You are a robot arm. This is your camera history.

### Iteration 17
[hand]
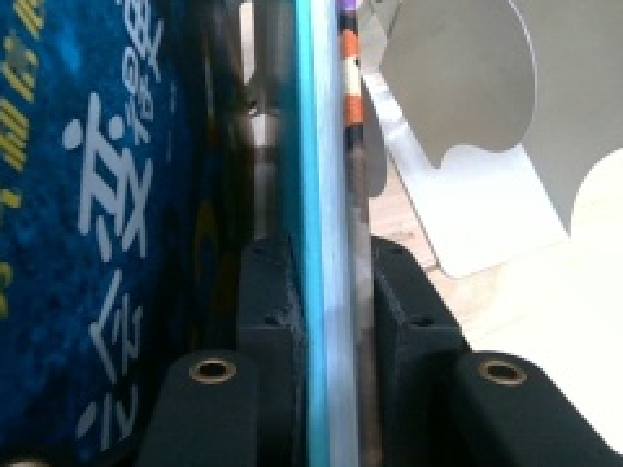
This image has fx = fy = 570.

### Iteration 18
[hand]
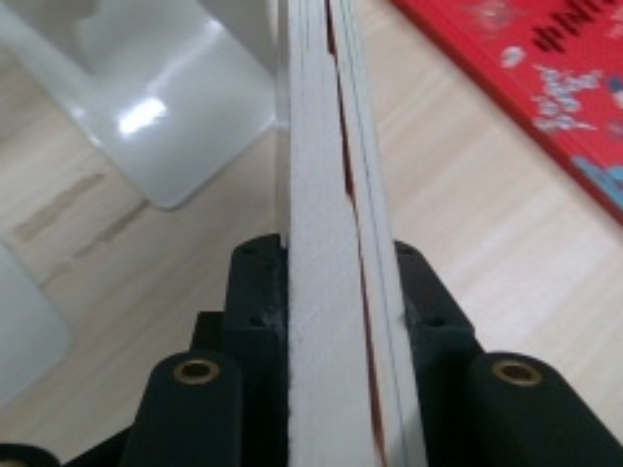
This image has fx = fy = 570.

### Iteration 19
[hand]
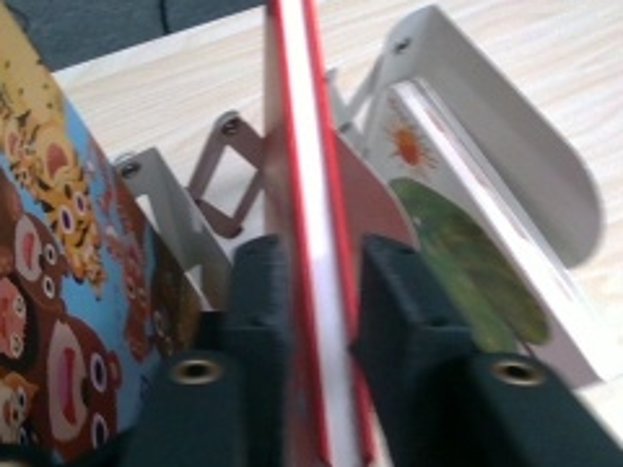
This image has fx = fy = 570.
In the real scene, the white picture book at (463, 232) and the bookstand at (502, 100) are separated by 7.1 cm, point to point.
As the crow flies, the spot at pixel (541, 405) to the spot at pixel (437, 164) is 24.4 cm.
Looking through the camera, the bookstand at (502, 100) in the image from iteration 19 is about 26.4 cm away.
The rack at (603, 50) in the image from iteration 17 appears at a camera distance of 28.6 cm.
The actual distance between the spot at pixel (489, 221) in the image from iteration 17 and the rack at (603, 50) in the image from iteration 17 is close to 11.5 cm.
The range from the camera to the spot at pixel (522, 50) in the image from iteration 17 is 23.3 cm.
